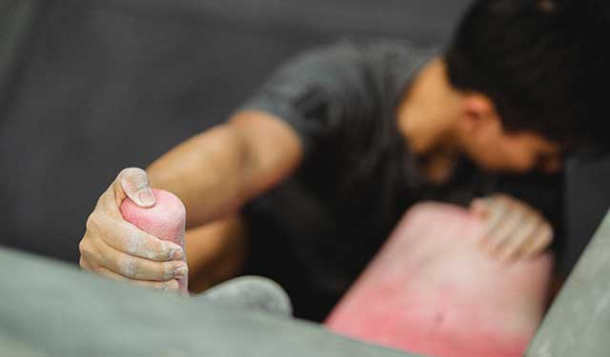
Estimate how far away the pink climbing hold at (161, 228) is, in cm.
121.7
